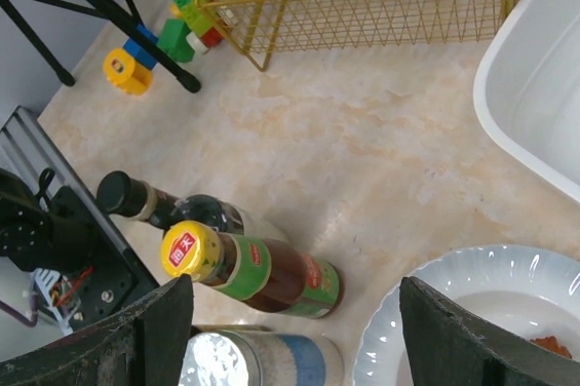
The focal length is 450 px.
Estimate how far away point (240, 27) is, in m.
0.528
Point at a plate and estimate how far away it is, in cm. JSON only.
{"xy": [532, 290], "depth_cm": 30.4}
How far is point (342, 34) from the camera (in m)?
0.464
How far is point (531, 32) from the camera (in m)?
0.321
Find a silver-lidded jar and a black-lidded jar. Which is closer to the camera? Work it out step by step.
Silver-lidded jar: pixel (257, 376), depth ≈ 25.7 cm
Black-lidded jar: pixel (129, 197), depth ≈ 39.5 cm
Comparison: 25.7 < 39.5
Closer to the camera: silver-lidded jar
